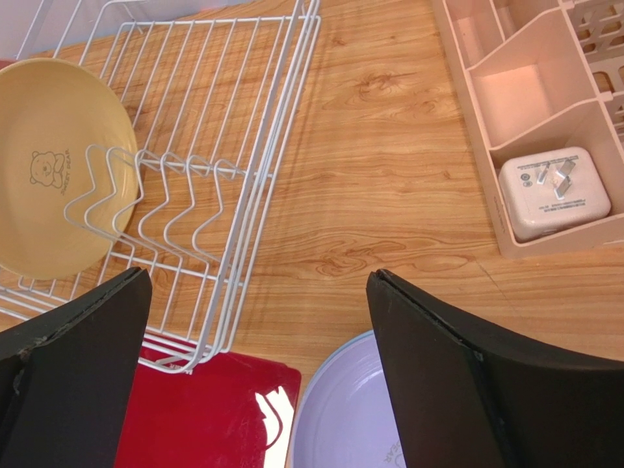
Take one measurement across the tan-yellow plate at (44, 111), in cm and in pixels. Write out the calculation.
True size ~ 18.7 cm
Edges: (8, 269), (67, 62)
Size in the image = sqrt((67 - 8)**2 + (269 - 62)**2) = 215 px
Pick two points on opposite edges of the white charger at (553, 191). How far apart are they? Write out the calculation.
True size ~ 5.8 cm
Edges: (541, 153), (565, 228)
Size in the image = sqrt((565 - 541)**2 + (228 - 153)**2) = 79 px
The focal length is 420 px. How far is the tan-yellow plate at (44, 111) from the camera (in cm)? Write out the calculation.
Distance from the camera = focal length * true size / size in the image = 420 * 18.7 / 215 = 36.5 cm
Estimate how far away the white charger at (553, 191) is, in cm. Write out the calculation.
Distance from the camera = focal length * true size / size in the image = 420 * 5.8 / 79 = 30.8 cm
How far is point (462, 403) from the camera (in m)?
0.080
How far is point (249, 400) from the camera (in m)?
0.378
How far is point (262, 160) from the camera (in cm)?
42.6
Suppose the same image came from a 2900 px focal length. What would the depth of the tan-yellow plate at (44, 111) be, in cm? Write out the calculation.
Distance from the camera = focal length * true size / size in the image = 2900 * 18.7 / 215 = 252.2 cm
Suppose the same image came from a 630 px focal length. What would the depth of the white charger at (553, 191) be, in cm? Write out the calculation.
Distance from the camera = focal length * true size / size in the image = 630 * 5.8 / 79 = 46.3 cm
